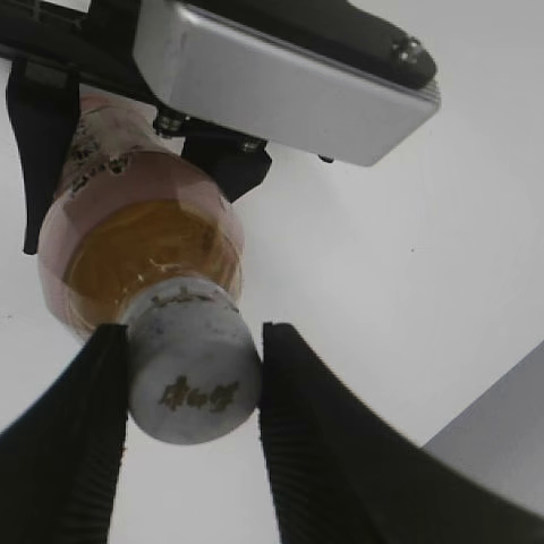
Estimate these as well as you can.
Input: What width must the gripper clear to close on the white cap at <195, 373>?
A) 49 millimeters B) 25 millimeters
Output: B)
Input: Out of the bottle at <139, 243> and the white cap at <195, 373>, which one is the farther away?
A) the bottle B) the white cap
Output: A)
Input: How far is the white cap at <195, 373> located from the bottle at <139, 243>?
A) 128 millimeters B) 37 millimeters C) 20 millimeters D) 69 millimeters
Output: B)
